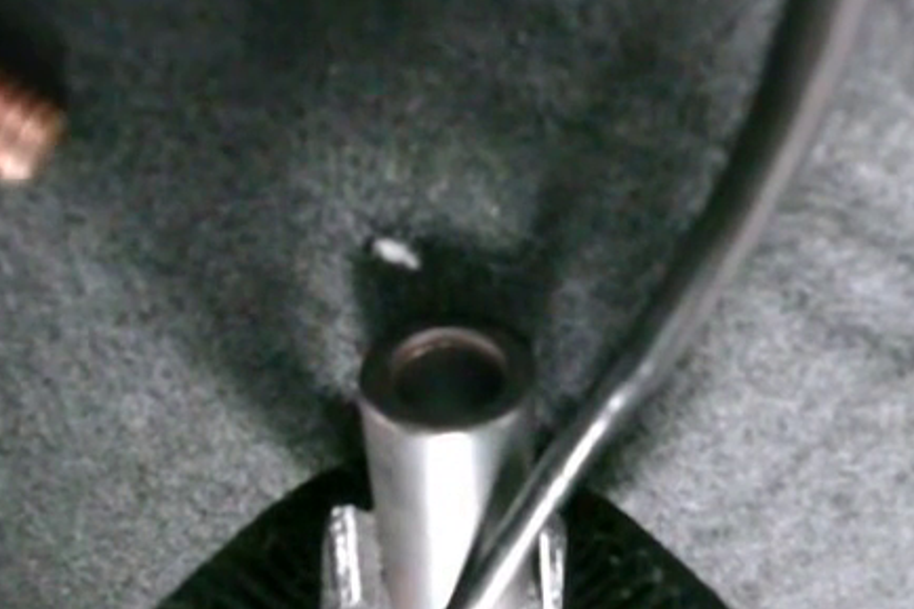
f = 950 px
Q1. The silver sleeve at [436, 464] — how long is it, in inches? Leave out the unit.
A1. 1.3

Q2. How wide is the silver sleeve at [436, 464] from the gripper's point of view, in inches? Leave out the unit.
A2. 0.7

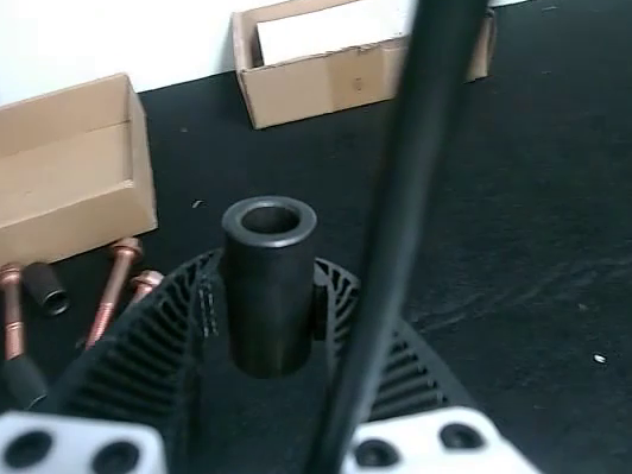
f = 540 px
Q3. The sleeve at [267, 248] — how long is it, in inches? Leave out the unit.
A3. 1.6

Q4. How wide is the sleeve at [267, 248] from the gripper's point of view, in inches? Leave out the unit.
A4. 0.7

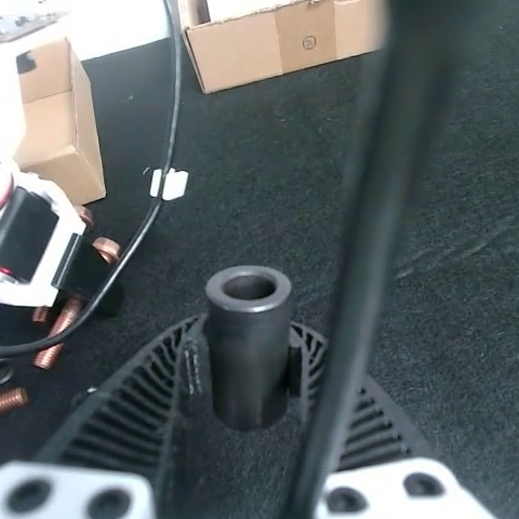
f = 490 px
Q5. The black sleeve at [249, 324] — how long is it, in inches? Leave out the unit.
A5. 1.6

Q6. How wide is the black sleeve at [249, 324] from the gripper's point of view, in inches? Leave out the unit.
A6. 0.7

